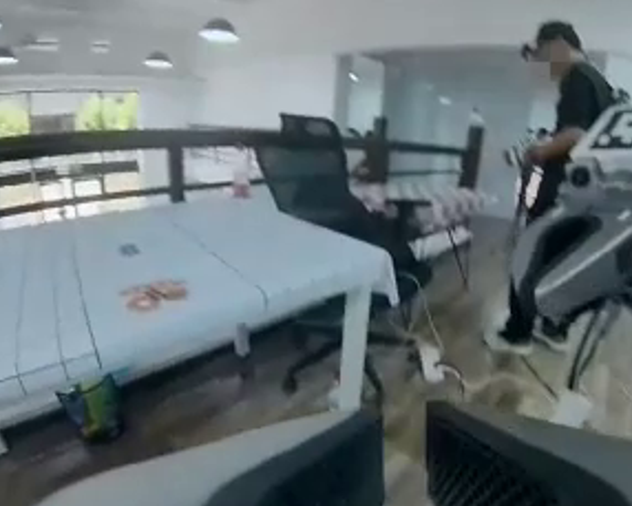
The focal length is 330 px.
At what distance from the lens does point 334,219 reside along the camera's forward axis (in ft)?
3.716

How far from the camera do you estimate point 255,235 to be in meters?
0.973

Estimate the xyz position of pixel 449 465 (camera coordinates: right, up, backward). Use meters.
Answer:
(0.039, -0.068, -0.089)

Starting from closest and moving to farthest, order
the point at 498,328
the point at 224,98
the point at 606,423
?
the point at 606,423, the point at 498,328, the point at 224,98

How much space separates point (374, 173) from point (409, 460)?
68.45 inches

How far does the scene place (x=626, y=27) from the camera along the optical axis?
1.751 metres

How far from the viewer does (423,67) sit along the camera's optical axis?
380.4cm

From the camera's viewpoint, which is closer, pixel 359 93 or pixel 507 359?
pixel 507 359

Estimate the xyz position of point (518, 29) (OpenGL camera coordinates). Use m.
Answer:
(1.894, 2.259, -2.521)

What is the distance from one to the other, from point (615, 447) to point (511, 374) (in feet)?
5.834

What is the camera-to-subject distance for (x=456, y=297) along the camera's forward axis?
89.45 inches

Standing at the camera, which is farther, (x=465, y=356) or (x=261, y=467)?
(x=465, y=356)

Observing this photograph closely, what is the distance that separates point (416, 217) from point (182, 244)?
42.59 inches

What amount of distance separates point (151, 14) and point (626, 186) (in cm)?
696.8

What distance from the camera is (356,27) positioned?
3.794 m

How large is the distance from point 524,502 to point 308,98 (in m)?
5.096

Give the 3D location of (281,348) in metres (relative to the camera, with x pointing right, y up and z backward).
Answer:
(-0.187, -0.494, -1.736)

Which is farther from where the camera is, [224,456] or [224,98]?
[224,98]

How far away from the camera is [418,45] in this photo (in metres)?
3.318

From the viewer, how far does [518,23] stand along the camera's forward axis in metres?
2.499

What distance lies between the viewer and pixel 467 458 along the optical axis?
0.080 metres

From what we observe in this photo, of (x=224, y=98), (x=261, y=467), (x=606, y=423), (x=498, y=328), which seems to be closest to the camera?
(x=261, y=467)

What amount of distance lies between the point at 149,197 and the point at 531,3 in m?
3.639
